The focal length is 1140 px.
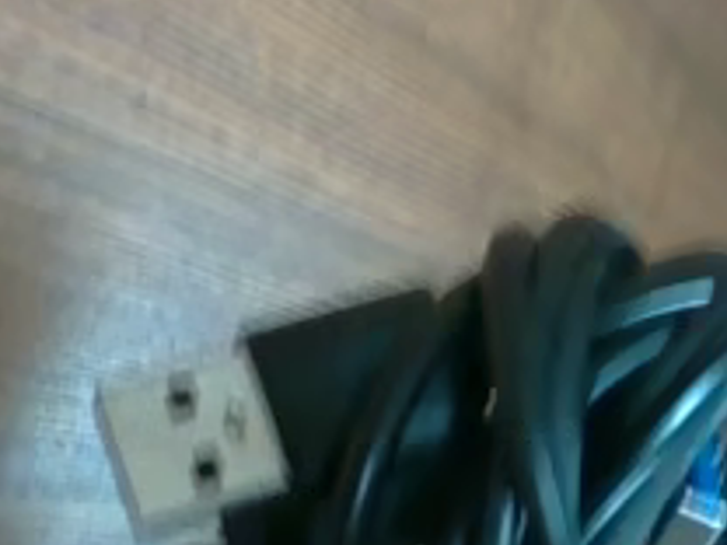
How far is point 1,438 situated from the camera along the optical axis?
230 millimetres

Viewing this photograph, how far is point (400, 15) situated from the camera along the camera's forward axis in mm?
311

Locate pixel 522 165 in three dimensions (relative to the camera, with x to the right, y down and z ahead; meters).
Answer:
(0.050, -0.032, 0.361)

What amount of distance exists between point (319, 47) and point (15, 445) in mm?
123

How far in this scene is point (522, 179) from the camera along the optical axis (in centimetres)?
36.2

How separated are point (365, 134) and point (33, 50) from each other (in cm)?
10.1

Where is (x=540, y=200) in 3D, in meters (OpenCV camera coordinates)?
(0.057, -0.022, 0.372)

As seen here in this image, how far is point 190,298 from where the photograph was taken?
0.867 ft

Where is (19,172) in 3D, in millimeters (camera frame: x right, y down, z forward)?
(-68, -19, 229)

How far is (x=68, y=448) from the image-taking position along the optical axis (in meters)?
0.242

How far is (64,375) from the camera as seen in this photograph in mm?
240

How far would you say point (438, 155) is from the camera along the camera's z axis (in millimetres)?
330

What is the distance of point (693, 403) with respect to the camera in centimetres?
12.4

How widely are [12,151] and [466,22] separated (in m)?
0.152

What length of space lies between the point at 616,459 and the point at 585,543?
0.010 metres

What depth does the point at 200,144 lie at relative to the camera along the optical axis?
0.863 feet
